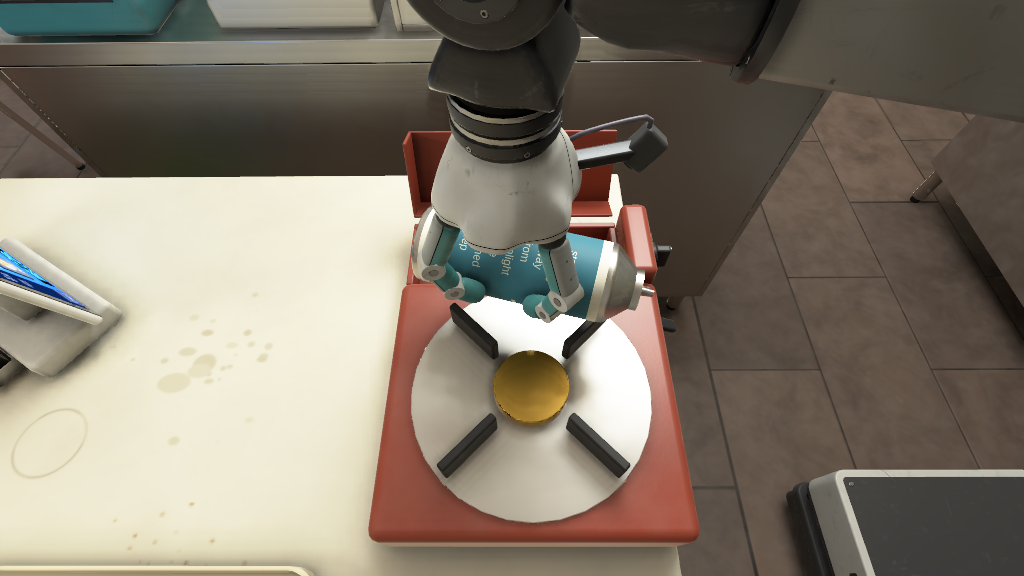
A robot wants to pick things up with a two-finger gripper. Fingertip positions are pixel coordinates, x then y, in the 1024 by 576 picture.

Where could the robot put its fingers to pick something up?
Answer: [[483, 385], [579, 393]]

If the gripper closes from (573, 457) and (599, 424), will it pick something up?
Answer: Yes

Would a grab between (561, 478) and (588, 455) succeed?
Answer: No

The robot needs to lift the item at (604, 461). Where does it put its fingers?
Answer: [[582, 461], [605, 435]]

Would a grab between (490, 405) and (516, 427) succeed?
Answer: No

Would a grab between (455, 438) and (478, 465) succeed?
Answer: Yes

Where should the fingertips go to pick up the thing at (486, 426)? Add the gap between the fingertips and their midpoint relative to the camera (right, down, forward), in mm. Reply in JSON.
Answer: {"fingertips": [[457, 435], [481, 462]], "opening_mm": 31, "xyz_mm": [-36, 136, 406]}

